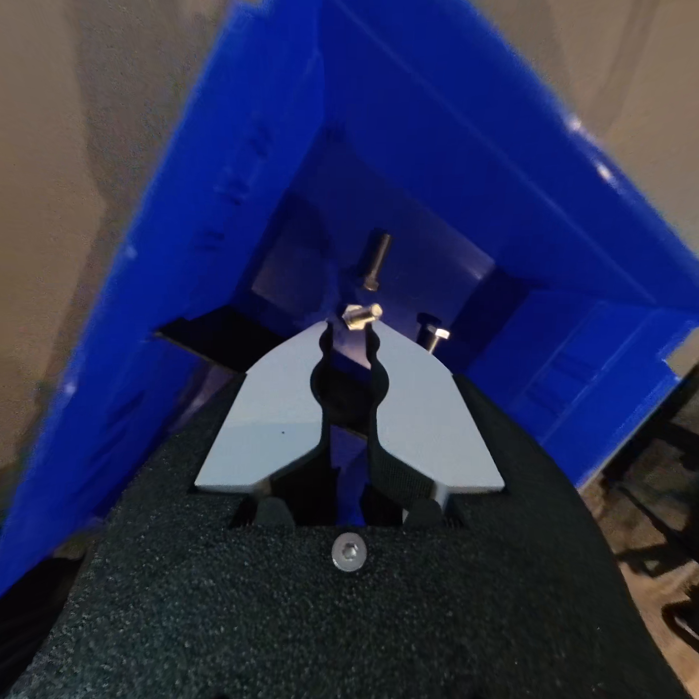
What is the true 3D distance from point (408, 137) to point (166, 49)?
[A] 5.4 inches
[B] 2.7 inches
Answer: [A] 5.4 inches
how far away is point (166, 49) from the camera in this shot
[A] 6.1 inches
[B] 3.0 inches
Answer: [A] 6.1 inches
Camera distance of point (431, 182)?
[A] 6.5 inches
[B] 4.2 inches
[C] 1.8 inches
[D] 2.7 inches
Answer: [A] 6.5 inches
